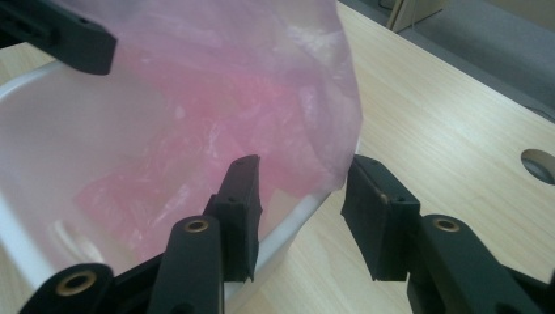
Prompt: In the actual world, the spot at [409, 84] is how far from the spot at [26, 54] in centimetres?
Response: Approximately 50.4 centimetres.

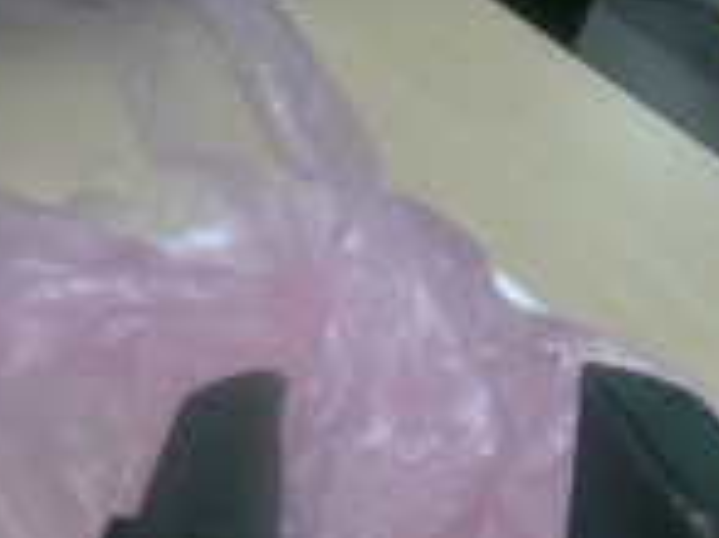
Prompt: In the actual world, the spot at [501, 17] is how far from the spot at [701, 114] in centimetres?
Response: Approximately 138.4 centimetres.

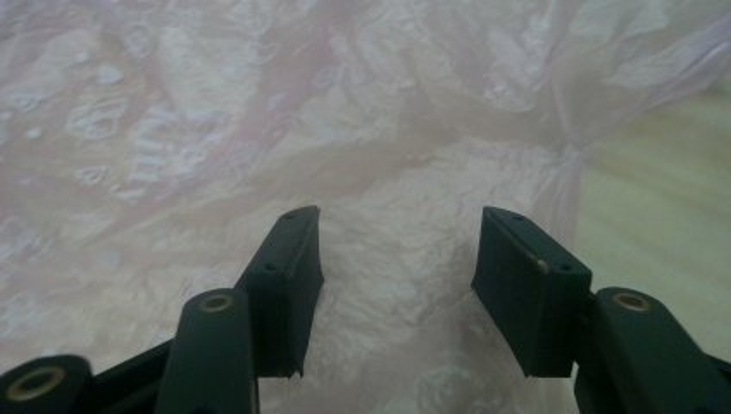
Prompt: In the actual world, the spot at [243, 49] is how far from the spot at [638, 313] in centimetres?
Response: Approximately 13.9 centimetres.

